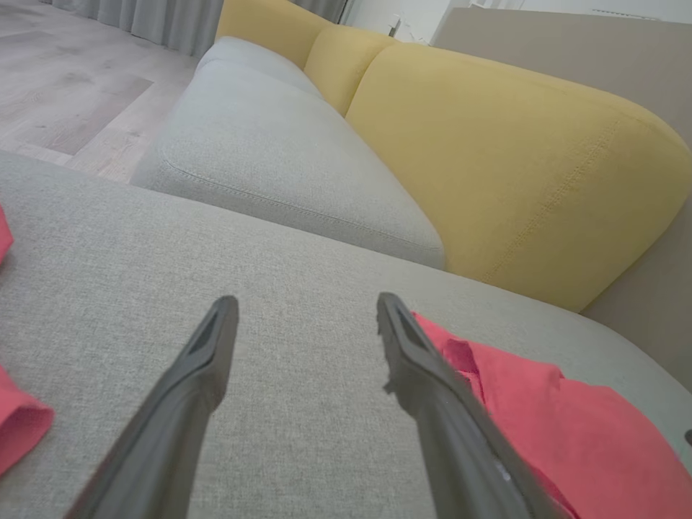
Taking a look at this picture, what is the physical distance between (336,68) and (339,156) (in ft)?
4.111

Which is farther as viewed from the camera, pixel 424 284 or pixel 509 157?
pixel 509 157

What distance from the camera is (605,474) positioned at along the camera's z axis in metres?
0.222

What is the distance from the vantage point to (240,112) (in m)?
0.713

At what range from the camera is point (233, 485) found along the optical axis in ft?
0.473

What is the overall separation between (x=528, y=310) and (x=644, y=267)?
0.430 meters

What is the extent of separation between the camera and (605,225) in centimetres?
63.7

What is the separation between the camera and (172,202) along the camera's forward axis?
0.333 meters

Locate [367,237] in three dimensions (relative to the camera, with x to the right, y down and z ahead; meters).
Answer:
(0.035, -0.036, 0.596)

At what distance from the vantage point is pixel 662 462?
243mm

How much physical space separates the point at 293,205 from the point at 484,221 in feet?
1.220

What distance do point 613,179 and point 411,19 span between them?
175.7 centimetres

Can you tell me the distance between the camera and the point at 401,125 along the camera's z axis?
1079 millimetres

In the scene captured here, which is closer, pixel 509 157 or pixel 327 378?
pixel 327 378

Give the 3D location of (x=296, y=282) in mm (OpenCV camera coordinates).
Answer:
(-41, 20, 288)

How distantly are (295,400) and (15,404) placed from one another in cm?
12.6

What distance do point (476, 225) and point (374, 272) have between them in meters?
0.405

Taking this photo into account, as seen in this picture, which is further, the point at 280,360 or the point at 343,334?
the point at 343,334

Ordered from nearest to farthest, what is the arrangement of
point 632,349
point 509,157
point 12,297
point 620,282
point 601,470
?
point 12,297, point 601,470, point 632,349, point 509,157, point 620,282

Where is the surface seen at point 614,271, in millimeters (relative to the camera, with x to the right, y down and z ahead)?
(515, 24, 725)

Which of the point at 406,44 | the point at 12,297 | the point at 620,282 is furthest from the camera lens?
the point at 406,44

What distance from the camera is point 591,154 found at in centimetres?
58.5

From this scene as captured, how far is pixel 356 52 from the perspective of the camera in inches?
62.39
